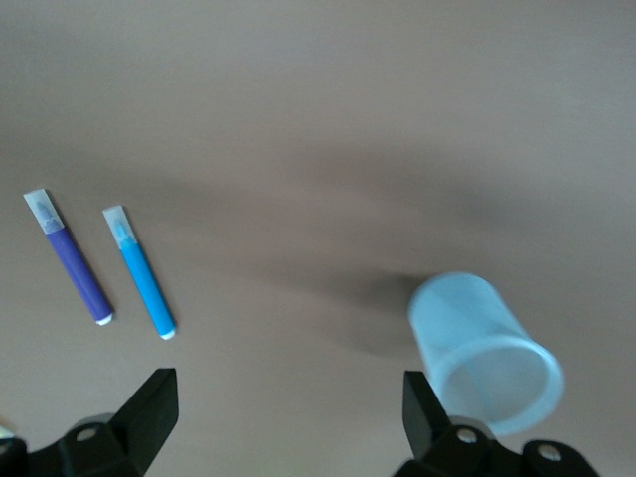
Looking at this frame, how far are the fingertips from the pale blue cup, in mm?
Answer:
233 mm.
From the tips of the fingers, how far forward along the approach axis is the blue marker at (115,218), in mm?
Answer:
170 mm.
Suppose you drive the end effector forward by 300 mm. Would you still come up short of the purple marker at (38,201)? Yes or no?
Answer:
No.
So is the blue marker at (115,218) left of the fingers, or right of them?
Answer:
Left.
Does the purple marker at (38,201) lie left or right of the jaws?
Answer:
Left.
camera image wise should i go up or down to be aiming at the purple marker at (38,201)
Answer:
Up.
